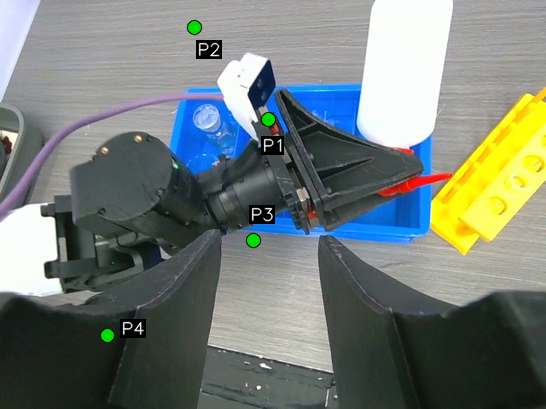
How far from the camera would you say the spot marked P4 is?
It's roughly 0.052 meters from the lens.
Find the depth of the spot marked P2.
Close to 0.639 meters.
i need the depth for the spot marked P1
Roughly 0.265 meters from the viewpoint.
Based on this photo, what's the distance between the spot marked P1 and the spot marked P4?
roughly 0.232 meters
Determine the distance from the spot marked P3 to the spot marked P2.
Roughly 0.436 meters.
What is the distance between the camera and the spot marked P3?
Roughly 0.502 meters.
